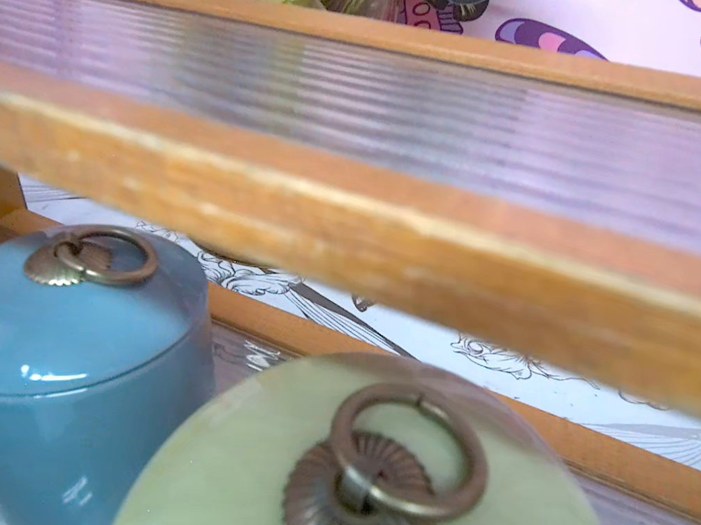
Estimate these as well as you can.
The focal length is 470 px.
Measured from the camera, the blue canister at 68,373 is 0.120 metres away.
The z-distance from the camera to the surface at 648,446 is 0.233 metres.
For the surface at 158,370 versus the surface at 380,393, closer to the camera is the surface at 380,393.
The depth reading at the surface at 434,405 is 0.083 metres.
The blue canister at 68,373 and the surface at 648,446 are 0.260 metres apart.
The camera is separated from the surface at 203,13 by 0.178 metres.
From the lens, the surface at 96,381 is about 0.121 metres away.
